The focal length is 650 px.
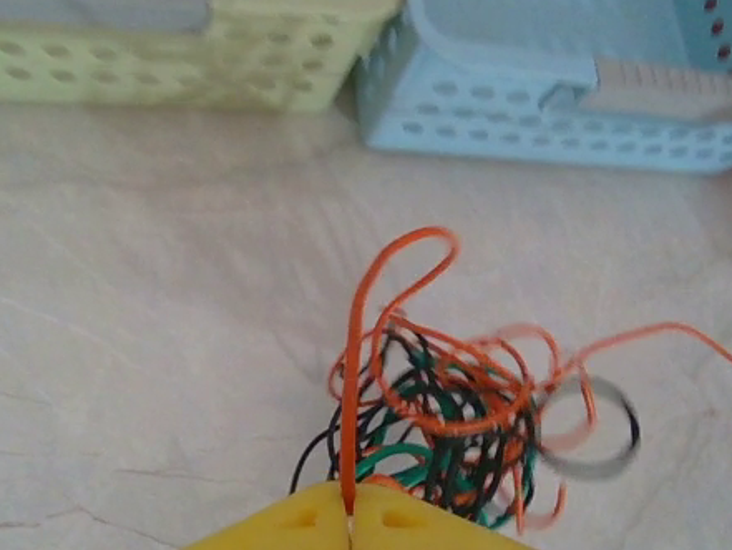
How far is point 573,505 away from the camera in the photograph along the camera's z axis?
10.18 inches

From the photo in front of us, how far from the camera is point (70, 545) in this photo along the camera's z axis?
0.204 m

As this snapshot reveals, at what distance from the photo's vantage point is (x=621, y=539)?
26.0cm

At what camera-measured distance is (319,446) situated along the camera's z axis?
0.237 metres

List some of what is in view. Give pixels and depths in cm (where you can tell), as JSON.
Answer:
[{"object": "table", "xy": [40, 374], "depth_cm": 21.7}, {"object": "blue basket", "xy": [520, 125], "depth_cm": 26.1}, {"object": "cables", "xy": [462, 416]}]

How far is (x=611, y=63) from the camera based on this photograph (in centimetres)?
21.9

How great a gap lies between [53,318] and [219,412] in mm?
67

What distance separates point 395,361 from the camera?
252 mm

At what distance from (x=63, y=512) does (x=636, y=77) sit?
238mm

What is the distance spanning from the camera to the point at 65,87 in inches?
9.23

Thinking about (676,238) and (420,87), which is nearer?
(420,87)

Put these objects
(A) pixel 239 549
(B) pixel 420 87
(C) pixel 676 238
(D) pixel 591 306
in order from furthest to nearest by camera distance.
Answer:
(C) pixel 676 238 > (D) pixel 591 306 > (B) pixel 420 87 > (A) pixel 239 549

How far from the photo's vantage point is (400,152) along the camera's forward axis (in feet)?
0.938

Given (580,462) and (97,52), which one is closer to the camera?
(97,52)

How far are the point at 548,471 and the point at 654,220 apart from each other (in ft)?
0.443

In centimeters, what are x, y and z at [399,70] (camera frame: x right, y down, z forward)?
(1.1, -7.0, 22.4)

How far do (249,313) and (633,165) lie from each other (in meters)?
0.194

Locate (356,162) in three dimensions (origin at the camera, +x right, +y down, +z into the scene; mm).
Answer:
(-4, -48, 278)
